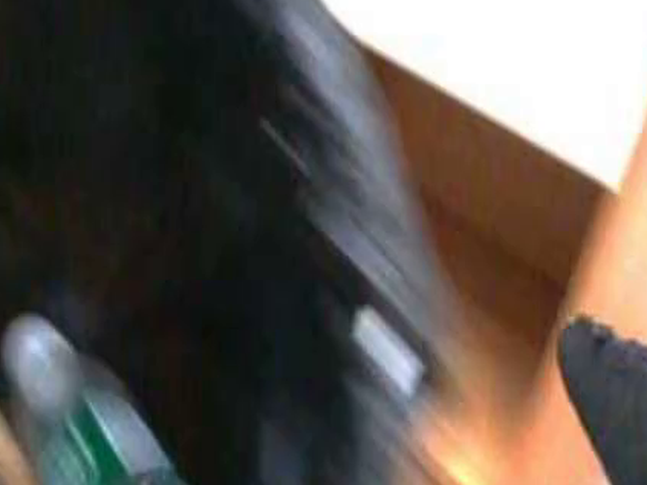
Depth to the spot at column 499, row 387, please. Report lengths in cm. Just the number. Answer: 65.3
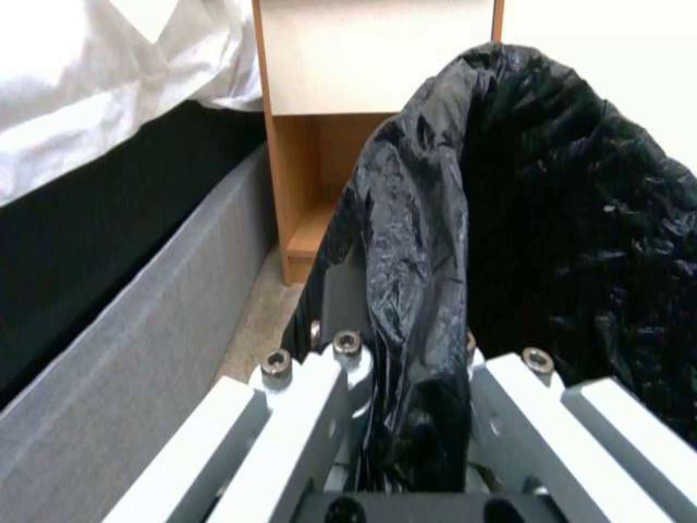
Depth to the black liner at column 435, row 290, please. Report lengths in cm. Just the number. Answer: 9.8
